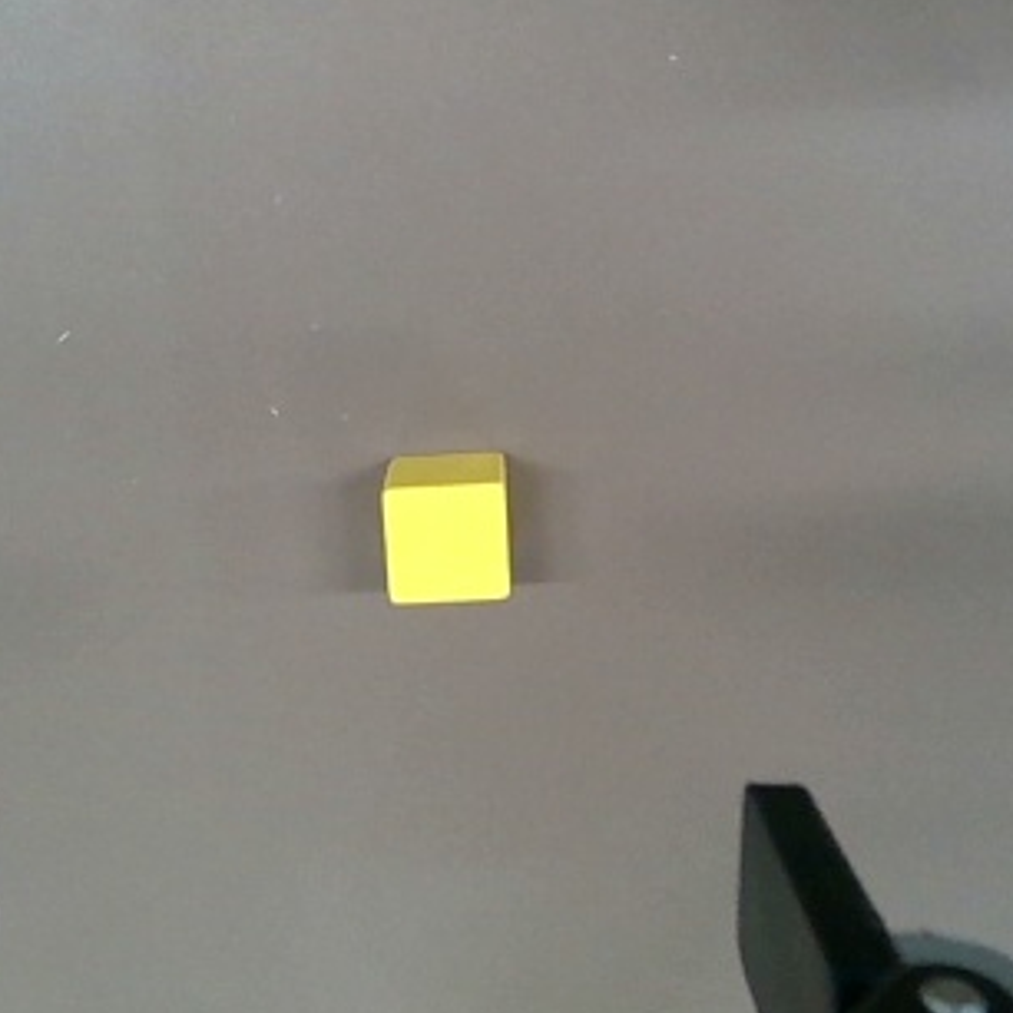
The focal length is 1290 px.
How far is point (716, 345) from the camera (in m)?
0.543
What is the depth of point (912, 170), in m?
0.526
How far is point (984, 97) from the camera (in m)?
0.519
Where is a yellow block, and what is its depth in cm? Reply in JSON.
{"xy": [448, 531], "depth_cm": 50.4}
